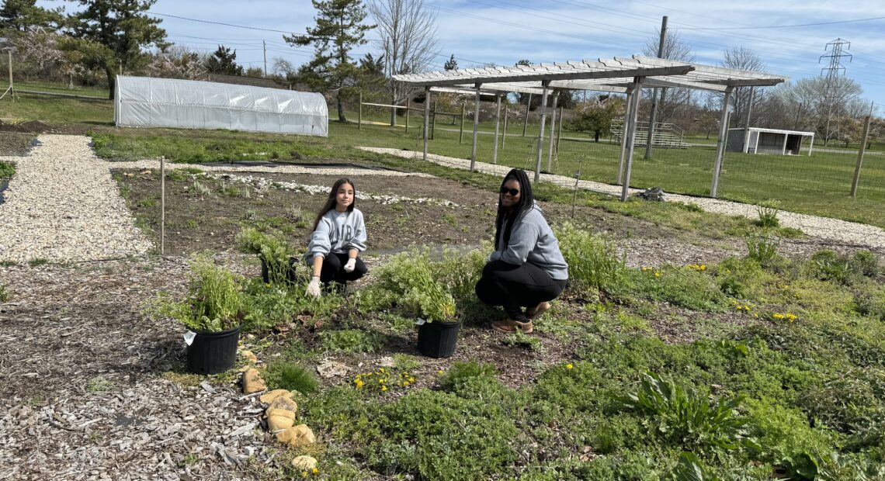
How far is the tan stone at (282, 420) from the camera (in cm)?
307.2
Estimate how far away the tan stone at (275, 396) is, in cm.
332.4
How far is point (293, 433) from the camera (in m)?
3.008
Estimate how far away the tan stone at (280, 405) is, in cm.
323.6
